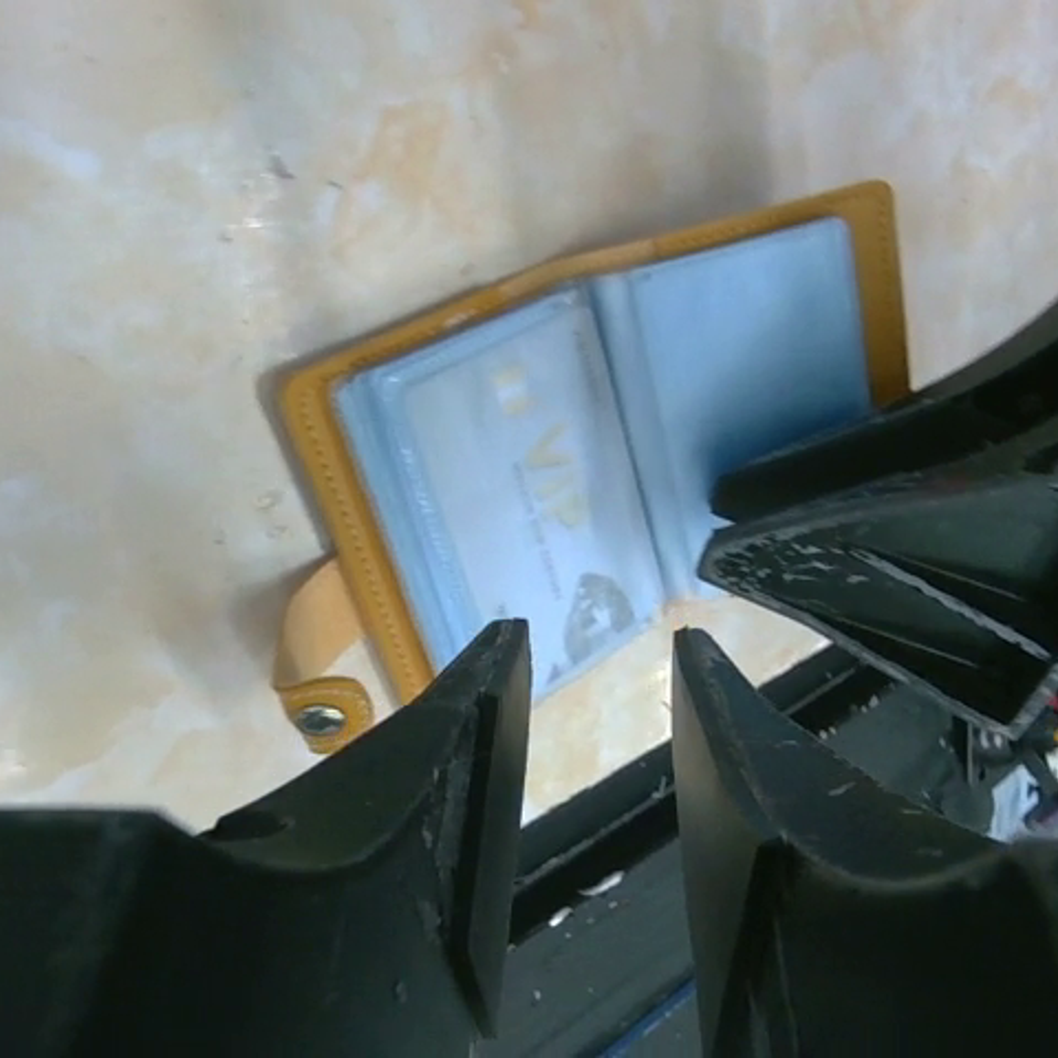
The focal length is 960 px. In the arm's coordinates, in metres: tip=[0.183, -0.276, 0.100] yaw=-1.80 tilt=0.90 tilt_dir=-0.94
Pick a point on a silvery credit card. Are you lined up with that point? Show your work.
Silvery credit card: pixel (510, 424)
Where the gripper would land if lowered straight down: (360, 551)
Offset right in the image ≈ 0.036 m
Offset up in the image ≈ 0.026 m
Image right, in the arm's axes = (cos(yaw), sin(yaw)) = (cos(-1.80), sin(-1.80)) = (-0.227, -0.974)
Image up, in the arm's axes = (-sin(yaw), cos(yaw)) = (0.974, -0.227)
Move = offset right × image right + offset up × image up = 0.036 × (-0.227, -0.974) + 0.026 × (0.974, -0.227) = (0.017, -0.041) m
New position = tip + move = (0.183, -0.276) + (0.017, -0.041) = (0.200, -0.317) m
Distance to move = √(0.017² + (-0.041)²) = 0.044 m
Lined up (within 0.02 m)? 0.044 ≥ 0.02, so no
